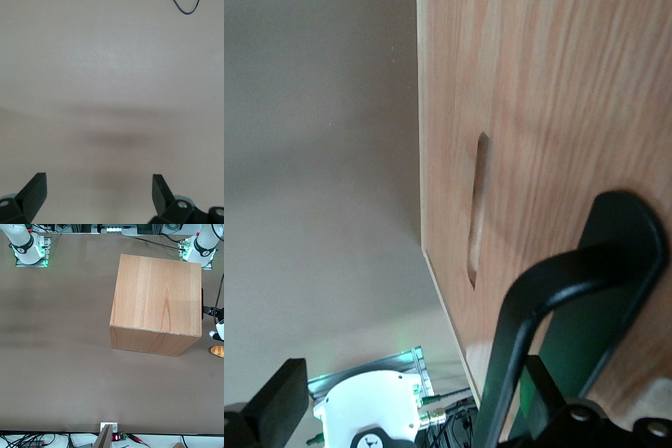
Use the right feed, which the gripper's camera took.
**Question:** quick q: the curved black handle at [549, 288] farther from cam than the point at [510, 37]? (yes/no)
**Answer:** no

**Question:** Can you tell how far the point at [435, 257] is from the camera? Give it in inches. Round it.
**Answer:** 15 inches

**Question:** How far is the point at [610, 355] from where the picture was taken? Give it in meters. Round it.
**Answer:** 0.12 meters

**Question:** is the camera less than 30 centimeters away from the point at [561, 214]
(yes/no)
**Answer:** yes

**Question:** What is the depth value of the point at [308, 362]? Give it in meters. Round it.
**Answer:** 0.53 meters

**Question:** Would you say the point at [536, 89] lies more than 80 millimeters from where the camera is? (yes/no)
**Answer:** yes

